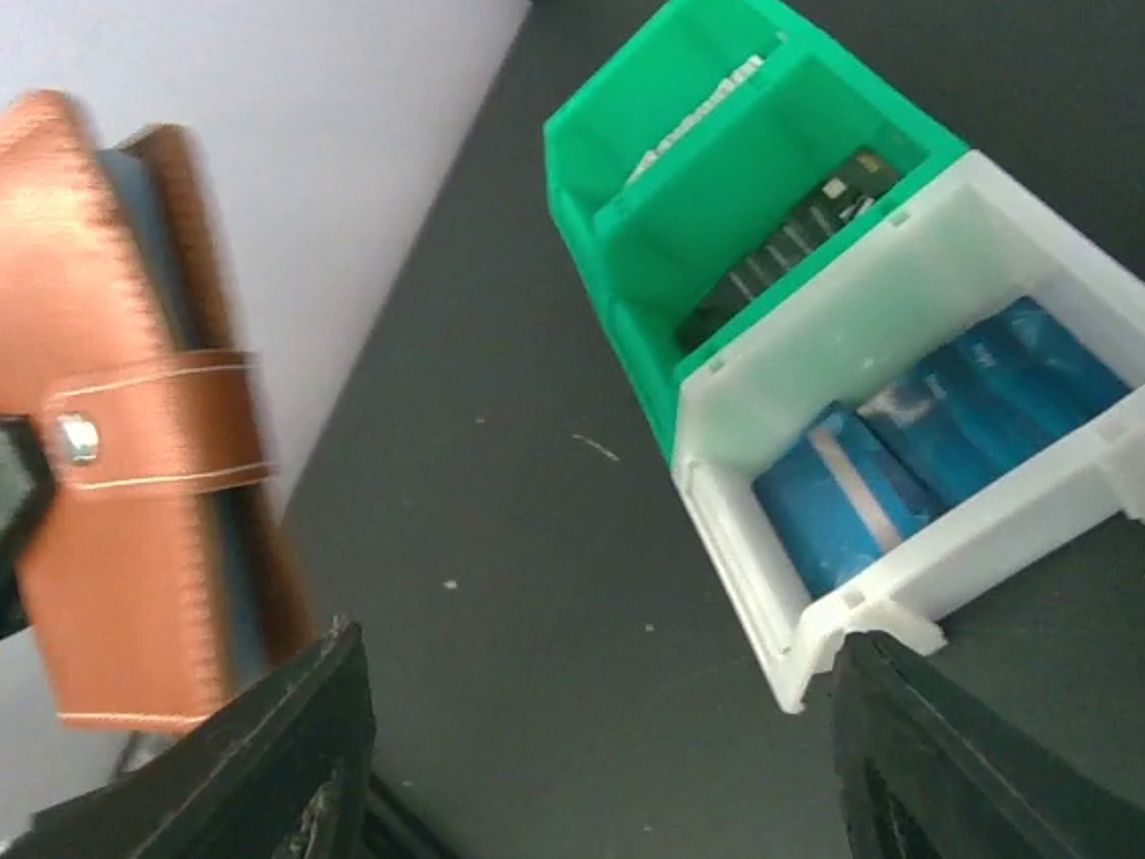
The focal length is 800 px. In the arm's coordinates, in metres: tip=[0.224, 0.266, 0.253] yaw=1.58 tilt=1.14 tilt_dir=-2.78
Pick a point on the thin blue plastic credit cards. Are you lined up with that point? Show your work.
Thin blue plastic credit cards: pixel (935, 440)
Spot straight below the gripper: (1061, 823)
Error right in the image ≈ -0.005 m
Error up in the image ≈ 0.137 m
Image right, in the arm's axes = (cos(yaw), sin(yaw)) = (cos(1.58), sin(1.58)) = (-0.009, 1.000)
Image up, in the arm's axes = (-sin(yaw), cos(yaw)) = (-1.000, -0.009)
Move = error right × image right + error up × image up = -0.005 × (-0.009, 1.000) + 0.137 × (-1.000, -0.009) = (-0.137, -0.006) m
Target = tip + move = (0.224, 0.266) + (-0.137, -0.006) = (0.087, 0.260) m
Distance to move = √((-0.137)² + (-0.006)²) = 0.137 m
Lined up (within 0.02 m)? 0.137 ≥ 0.02, so no
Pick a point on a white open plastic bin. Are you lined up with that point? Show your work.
White open plastic bin: pixel (996, 232)
Spot straight below the gripper: (1061, 823)
Error right in the image ≈ 0.045 m, after correcting for the viewing angle (in raw pixels, the point is left of the landing spot)
Error up in the image ≈ 0.191 m
Image right, in the arm's axes = (cos(yaw), sin(yaw)) = (cos(1.58), sin(1.58)) = (-0.009, 1.000)
Image up, in the arm's axes = (-sin(yaw), cos(yaw)) = (-1.000, -0.009)
Move = error right × image right + error up × image up = 0.045 × (-0.009, 1.000) + 0.191 × (-1.000, -0.009) = (-0.191, 0.043) m
Target = tip + move = (0.224, 0.266) + (-0.191, 0.043) = (0.033, 0.309) m
Distance to move = √((-0.191)² + 0.043²) = 0.196 m
Lined up (within 0.02 m)? 0.196 ≥ 0.02, so no
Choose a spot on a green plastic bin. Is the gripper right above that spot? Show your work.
Green plastic bin: pixel (741, 150)
Spot straight below the gripper: (1061, 823)
Error right in the image ≈ -0.046 m
Error up in the image ≈ 0.293 m
Image right, in the arm's axes = (cos(yaw), sin(yaw)) = (cos(1.58), sin(1.58)) = (-0.009, 1.000)
Image up, in the arm's axes = (-sin(yaw), cos(yaw)) = (-1.000, -0.009)
Move = error right × image right + error up × image up = -0.046 × (-0.009, 1.000) + 0.293 × (-1.000, -0.009) = (-0.293, -0.049) m
Target = tip + move = (0.224, 0.266) + (-0.293, -0.049) = (-0.069, 0.217) m
Distance to move = √((-0.293)² + (-0.049)²) = 0.297 m
Lined up (within 0.02 m)? 0.297 ≥ 0.02, so no
